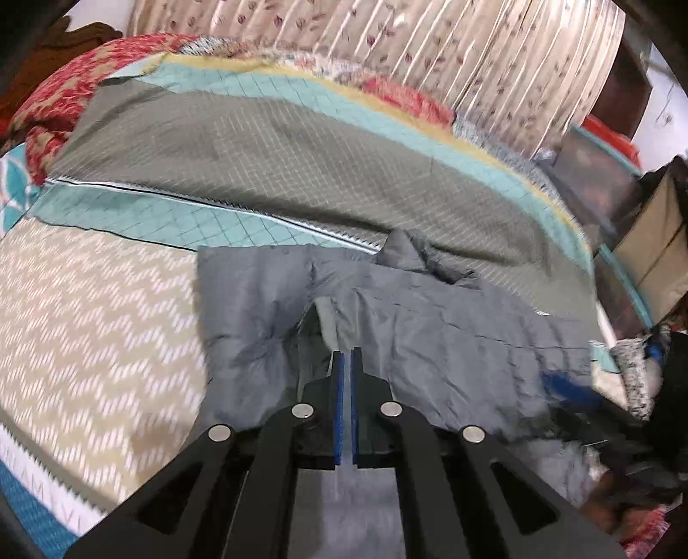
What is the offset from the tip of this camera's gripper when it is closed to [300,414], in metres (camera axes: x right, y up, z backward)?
(-0.013, -0.003, 0.057)

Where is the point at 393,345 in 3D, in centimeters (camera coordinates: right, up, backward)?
(3.9, -4.3, -20.3)

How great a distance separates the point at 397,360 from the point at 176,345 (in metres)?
0.192

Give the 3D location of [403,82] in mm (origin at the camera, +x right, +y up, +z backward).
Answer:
(247, 871, -825)

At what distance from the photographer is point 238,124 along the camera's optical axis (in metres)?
0.330

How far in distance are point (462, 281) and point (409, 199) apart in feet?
0.570

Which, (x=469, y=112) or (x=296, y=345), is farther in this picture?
(x=469, y=112)

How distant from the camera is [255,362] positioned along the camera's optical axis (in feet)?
0.581

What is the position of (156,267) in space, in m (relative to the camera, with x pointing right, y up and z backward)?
(-0.211, 0.027, -0.242)

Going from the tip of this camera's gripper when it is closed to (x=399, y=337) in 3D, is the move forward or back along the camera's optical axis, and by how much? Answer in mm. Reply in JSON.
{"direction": "forward", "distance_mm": 75}

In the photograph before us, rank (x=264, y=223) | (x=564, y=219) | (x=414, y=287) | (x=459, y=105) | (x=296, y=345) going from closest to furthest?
(x=296, y=345) → (x=414, y=287) → (x=264, y=223) → (x=564, y=219) → (x=459, y=105)

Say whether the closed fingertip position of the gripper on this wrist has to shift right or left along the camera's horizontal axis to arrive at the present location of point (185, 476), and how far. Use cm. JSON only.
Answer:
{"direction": "left", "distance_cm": 4.1}

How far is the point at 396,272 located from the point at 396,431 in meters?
0.200

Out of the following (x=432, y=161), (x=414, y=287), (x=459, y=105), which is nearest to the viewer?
(x=414, y=287)

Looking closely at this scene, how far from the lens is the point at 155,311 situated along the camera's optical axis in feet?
0.688

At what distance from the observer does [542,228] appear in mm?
470

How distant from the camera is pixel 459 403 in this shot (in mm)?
194

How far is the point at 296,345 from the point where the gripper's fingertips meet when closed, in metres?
0.072

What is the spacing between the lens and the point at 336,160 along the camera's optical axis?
1.204 feet

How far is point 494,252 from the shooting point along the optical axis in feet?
1.463

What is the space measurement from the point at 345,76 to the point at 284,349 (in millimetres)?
529

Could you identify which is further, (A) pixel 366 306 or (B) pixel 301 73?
(B) pixel 301 73

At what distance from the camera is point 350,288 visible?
0.224 metres

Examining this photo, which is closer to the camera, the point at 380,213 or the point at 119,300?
the point at 119,300

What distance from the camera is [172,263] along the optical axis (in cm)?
25.3

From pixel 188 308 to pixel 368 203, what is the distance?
0.284 m

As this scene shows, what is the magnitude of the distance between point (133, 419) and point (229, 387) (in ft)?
0.327
